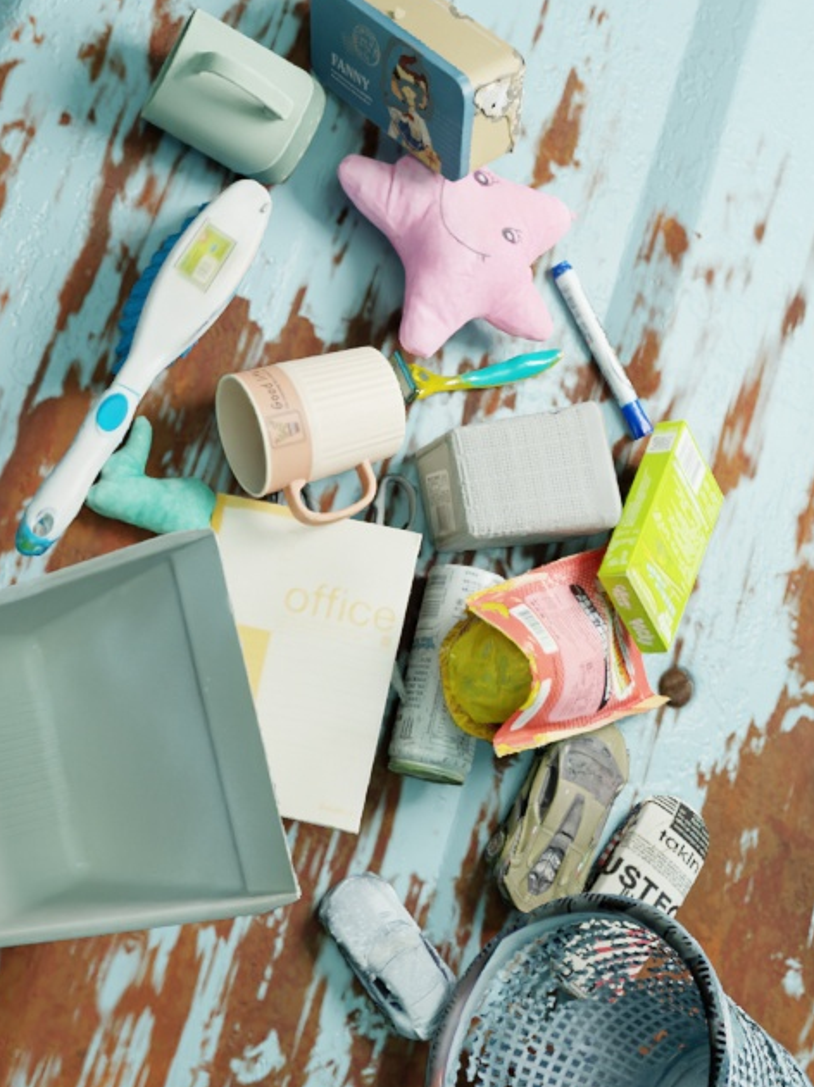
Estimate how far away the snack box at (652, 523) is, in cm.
114.0
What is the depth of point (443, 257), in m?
1.101
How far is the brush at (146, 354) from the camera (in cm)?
102.5
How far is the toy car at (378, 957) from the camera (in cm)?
106.8
